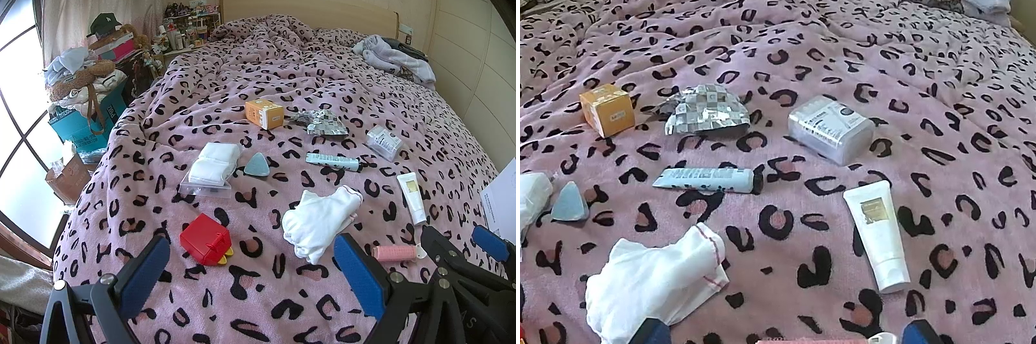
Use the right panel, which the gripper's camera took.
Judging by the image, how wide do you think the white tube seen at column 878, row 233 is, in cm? ~3.5cm
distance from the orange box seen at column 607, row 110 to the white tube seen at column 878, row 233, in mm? ~335mm
